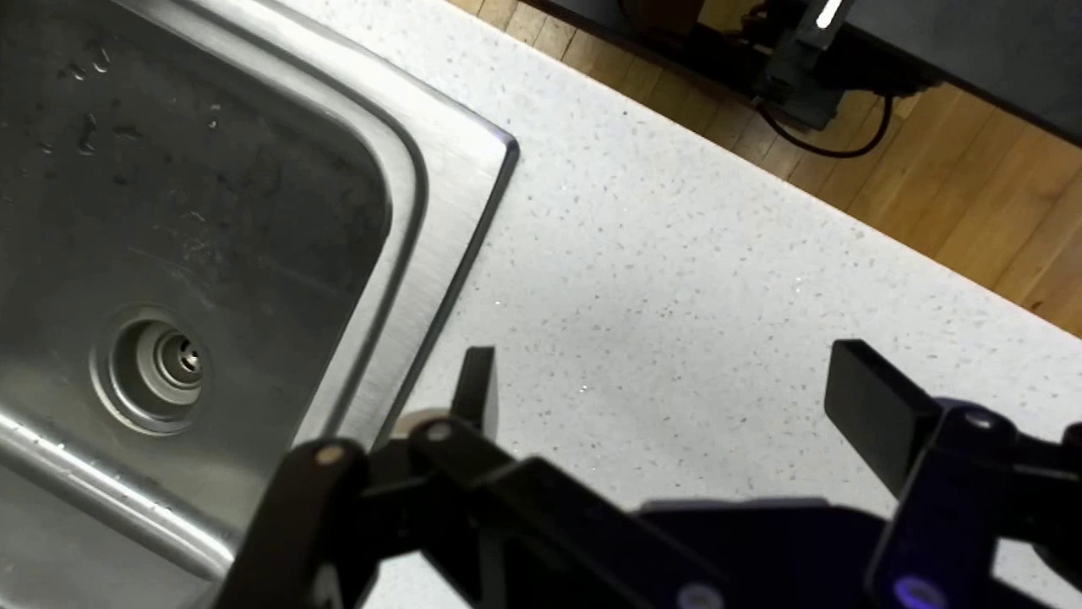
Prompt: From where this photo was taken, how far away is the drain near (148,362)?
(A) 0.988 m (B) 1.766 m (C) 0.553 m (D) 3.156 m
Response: C

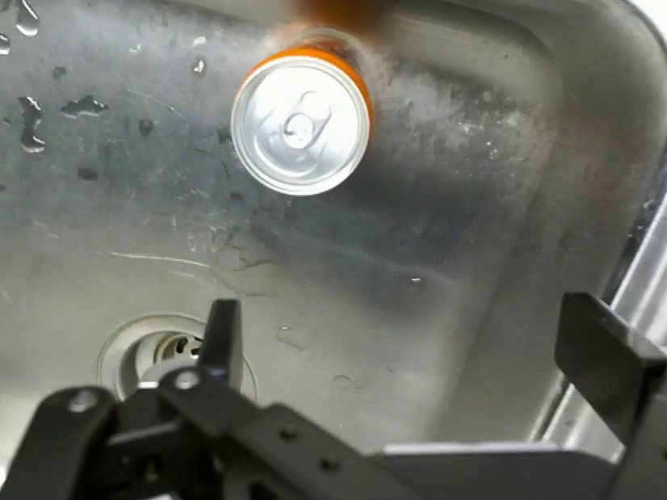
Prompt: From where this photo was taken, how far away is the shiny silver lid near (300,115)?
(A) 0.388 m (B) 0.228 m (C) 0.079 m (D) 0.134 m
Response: B

